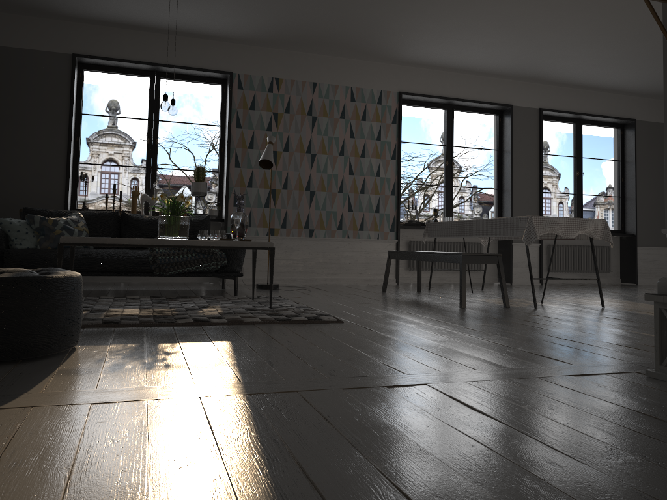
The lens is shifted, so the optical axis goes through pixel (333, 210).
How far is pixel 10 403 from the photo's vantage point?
5.49ft

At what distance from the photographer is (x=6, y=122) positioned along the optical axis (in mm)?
6371

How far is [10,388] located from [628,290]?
766 centimetres

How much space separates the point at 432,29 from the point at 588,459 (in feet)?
19.4

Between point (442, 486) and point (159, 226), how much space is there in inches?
136

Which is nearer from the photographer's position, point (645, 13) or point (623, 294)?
point (645, 13)

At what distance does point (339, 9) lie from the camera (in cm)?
611

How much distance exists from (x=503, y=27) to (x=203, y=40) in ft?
11.7

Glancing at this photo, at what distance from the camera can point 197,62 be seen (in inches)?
278

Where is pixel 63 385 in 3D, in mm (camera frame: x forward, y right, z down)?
(1913, -896, 582)

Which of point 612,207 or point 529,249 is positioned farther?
point 612,207

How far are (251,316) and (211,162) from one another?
35026 millimetres

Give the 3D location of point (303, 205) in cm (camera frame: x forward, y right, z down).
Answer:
(740, -38, -7)

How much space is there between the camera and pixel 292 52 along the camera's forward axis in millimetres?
7460

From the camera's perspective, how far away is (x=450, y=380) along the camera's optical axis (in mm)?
2113

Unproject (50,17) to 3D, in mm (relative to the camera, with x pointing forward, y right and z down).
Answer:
(6535, -3209, -2187)

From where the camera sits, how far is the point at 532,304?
526 centimetres

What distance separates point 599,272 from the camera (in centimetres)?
907

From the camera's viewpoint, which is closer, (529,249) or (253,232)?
(253,232)

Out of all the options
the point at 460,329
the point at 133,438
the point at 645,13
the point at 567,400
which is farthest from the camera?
the point at 645,13

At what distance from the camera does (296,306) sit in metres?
4.38

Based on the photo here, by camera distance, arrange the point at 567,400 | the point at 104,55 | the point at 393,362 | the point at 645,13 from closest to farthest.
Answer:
the point at 567,400
the point at 393,362
the point at 645,13
the point at 104,55

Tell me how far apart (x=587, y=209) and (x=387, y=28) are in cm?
4524
